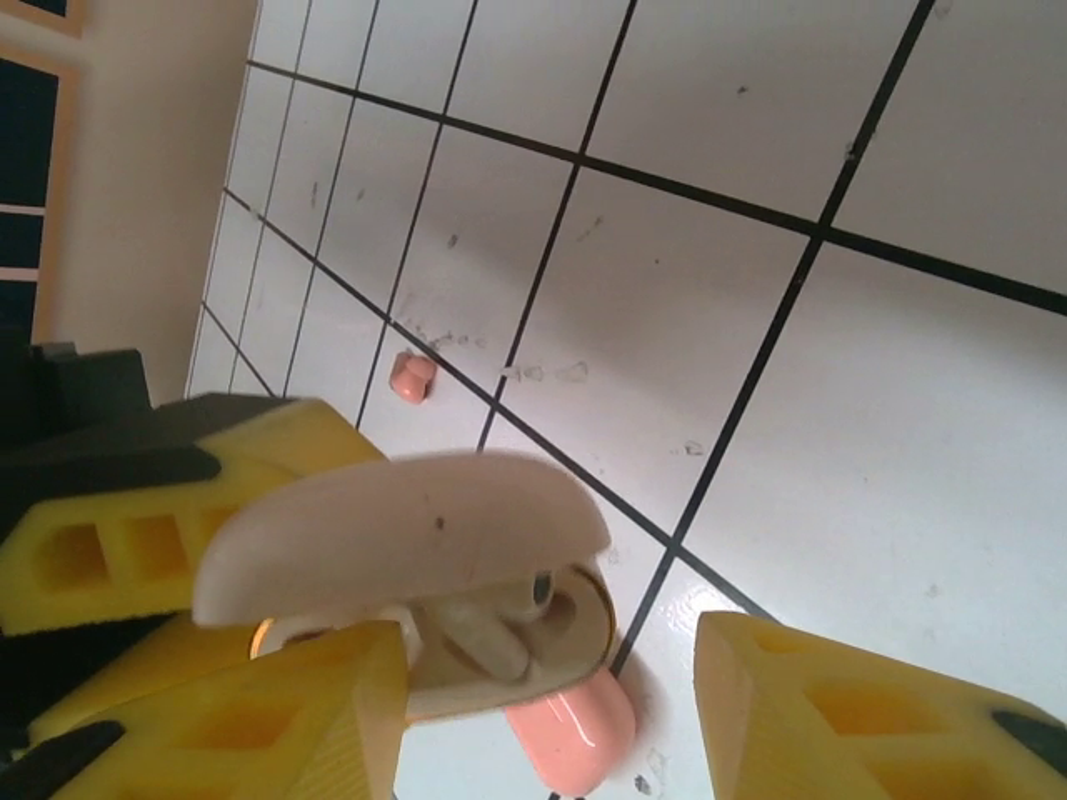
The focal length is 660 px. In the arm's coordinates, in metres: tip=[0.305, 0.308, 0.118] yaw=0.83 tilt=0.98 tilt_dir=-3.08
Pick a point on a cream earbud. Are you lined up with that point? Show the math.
Cream earbud: at (489, 634)
Going straight down, the gripper lands at: (547, 649)
Gap right in the picture ≈ -0.004 m
Gap up in the picture ≈ 0.003 m
Picture right, in the arm's axes = (cos(yaw), sin(yaw)) = (cos(0.83), sin(0.83)) = (0.675, 0.738)
Picture up, in the arm's axes = (-sin(yaw), cos(yaw)) = (-0.738, 0.675)
Move = gap right * picture right + gap up * picture up = -0.004 * (0.675, 0.738) + 0.003 * (-0.738, 0.675) = (-0.005, -0.001) m
New position = tip + move = (0.305, 0.308) + (-0.005, -0.001) = (0.300, 0.307) m
Distance to move = sqrt((-0.005)^2 + (-0.001)^2) = 0.005 m
Lined up (within 0.02 m)? 0.005 < 0.02, so yes
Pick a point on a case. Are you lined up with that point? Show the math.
Case: at (400, 534)
Going straight down, the gripper lands at: (547, 649)
Gap right in the picture ≈ 0.004 m
Gap up in the picture ≈ 0.017 m
Picture right, in the arm's axes = (cos(yaw), sin(yaw)) = (cos(0.83), sin(0.83)) = (0.675, 0.738)
Picture up, in the arm's axes = (-sin(yaw), cos(yaw)) = (-0.738, 0.675)
Move = gap right * picture right + gap up * picture up = 0.004 * (0.675, 0.738) + 0.017 * (-0.738, 0.675) = (-0.010, 0.014) m
New position = tip + move = (0.305, 0.308) + (-0.010, 0.014) = (0.295, 0.322) m
Distance to move = sqrt((-0.010)^2 + 0.014^2) = 0.017 m
Lined up (within 0.02 m)? 0.017 < 0.02, so yes
